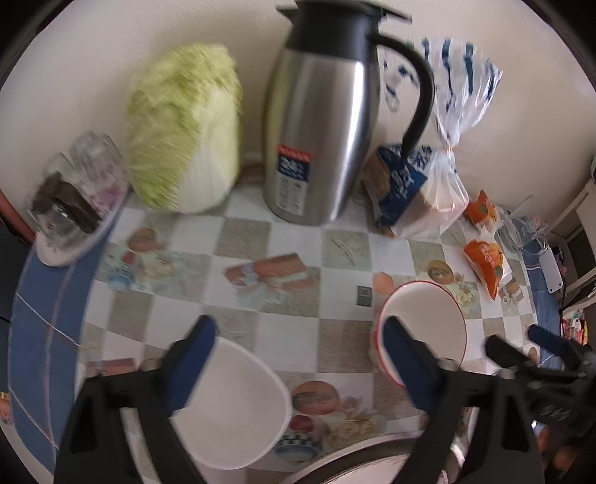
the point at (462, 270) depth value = 293mm
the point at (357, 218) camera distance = 317mm
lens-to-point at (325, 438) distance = 183mm
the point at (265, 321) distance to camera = 239mm
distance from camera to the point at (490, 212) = 313mm
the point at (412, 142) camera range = 180mm
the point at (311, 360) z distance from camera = 224mm
